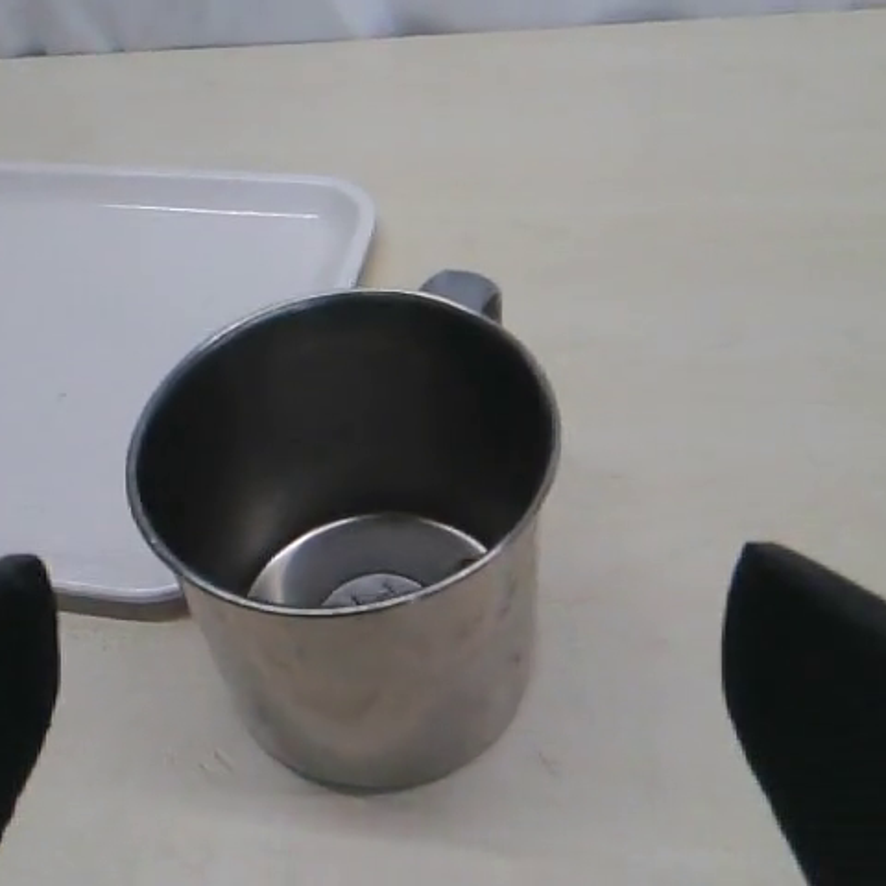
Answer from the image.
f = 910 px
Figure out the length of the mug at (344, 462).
Approximately 10.7 cm
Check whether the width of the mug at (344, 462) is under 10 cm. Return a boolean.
True
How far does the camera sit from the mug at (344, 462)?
Approximately 23.0 cm
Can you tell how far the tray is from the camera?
Approximately 34.7 cm
